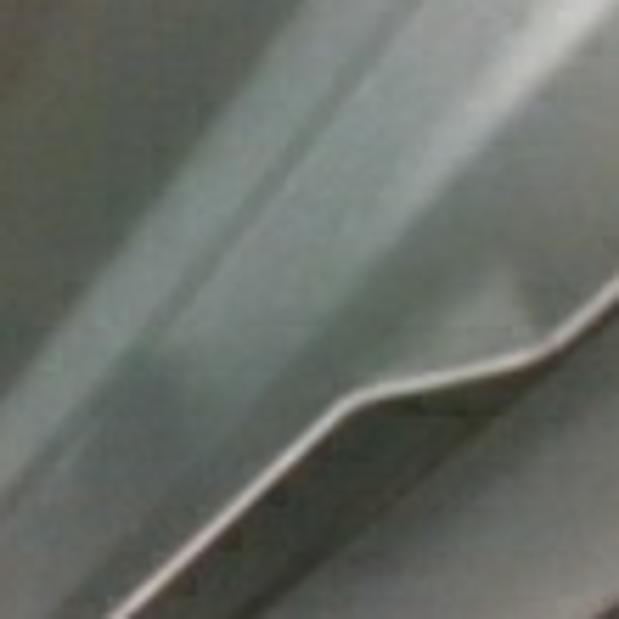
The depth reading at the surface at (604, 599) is 11 centimetres.
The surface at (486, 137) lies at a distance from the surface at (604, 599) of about 7 centimetres.
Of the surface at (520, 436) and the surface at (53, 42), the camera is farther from the surface at (53, 42).
